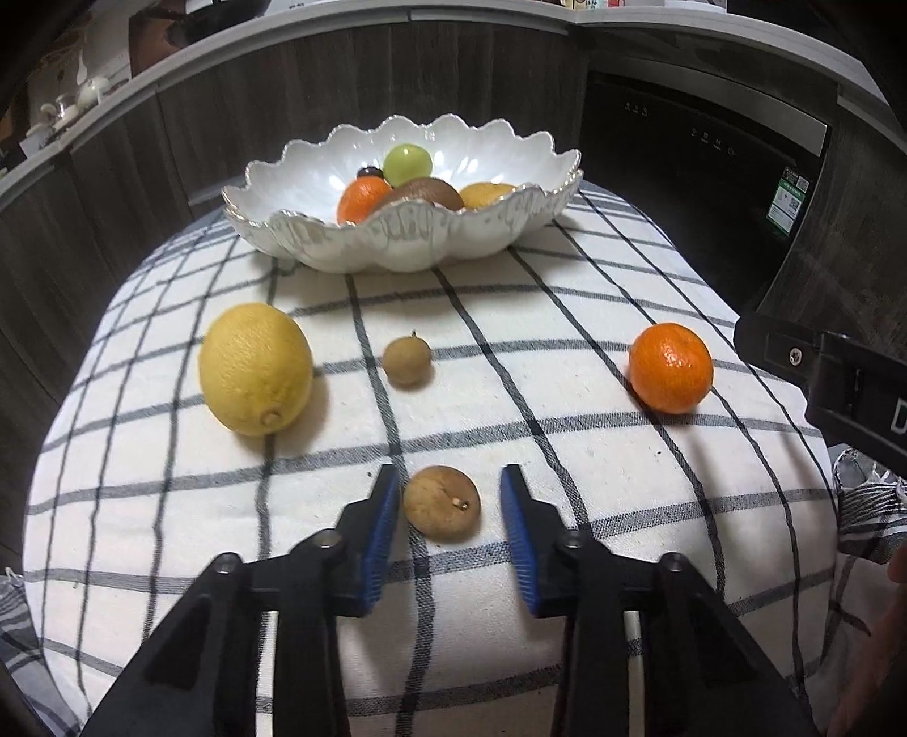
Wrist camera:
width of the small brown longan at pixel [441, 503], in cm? around 2.6 centimetres
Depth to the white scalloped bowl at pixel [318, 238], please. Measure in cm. around 15.9 centimetres
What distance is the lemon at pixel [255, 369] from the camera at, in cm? around 11.7 centimetres
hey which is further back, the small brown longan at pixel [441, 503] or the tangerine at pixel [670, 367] the tangerine
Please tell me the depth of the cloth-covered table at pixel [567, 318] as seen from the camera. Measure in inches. around 7.8 inches
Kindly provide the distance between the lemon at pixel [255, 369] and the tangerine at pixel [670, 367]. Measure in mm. around 173 millimetres
